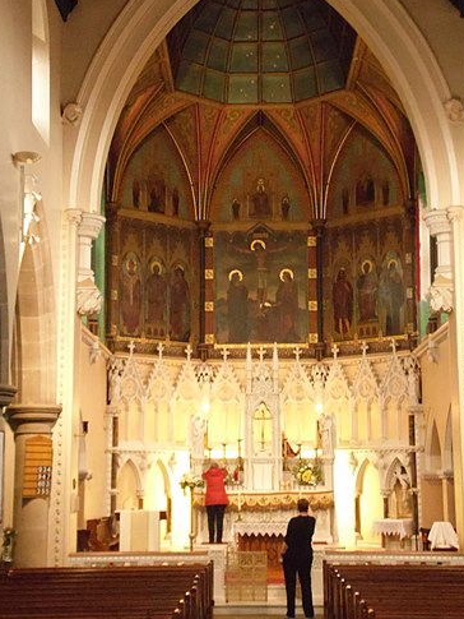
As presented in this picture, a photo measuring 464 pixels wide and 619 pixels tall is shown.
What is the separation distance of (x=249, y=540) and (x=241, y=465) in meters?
2.80

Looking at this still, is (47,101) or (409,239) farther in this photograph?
(409,239)

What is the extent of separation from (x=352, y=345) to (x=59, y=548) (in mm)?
10587

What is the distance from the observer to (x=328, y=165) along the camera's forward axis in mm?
25112

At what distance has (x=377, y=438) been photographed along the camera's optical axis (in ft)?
75.0

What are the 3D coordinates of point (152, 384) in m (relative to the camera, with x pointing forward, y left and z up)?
(23.09, 1.63, -1.54)

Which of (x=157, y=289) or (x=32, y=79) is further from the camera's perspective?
(x=157, y=289)

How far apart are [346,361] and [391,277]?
2044mm

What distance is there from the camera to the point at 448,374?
19.3 meters

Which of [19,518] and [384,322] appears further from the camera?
[384,322]

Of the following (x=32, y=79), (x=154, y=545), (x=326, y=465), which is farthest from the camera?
(x=326, y=465)

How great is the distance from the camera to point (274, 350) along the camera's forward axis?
908 inches

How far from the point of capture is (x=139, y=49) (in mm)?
16480

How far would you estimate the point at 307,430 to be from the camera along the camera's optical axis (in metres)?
23.4

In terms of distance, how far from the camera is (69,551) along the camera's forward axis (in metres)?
15.3

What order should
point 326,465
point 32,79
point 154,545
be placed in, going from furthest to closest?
1. point 326,465
2. point 154,545
3. point 32,79

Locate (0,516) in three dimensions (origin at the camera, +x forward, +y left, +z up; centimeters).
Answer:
(1218, 249, -222)

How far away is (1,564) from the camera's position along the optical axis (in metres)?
14.7

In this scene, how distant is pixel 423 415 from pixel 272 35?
8518 mm

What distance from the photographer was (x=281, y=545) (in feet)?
64.6

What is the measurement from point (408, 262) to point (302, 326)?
9.59 ft

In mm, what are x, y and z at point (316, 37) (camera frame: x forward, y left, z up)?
(23418, -1770, 5670)

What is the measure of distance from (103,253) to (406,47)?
890 cm
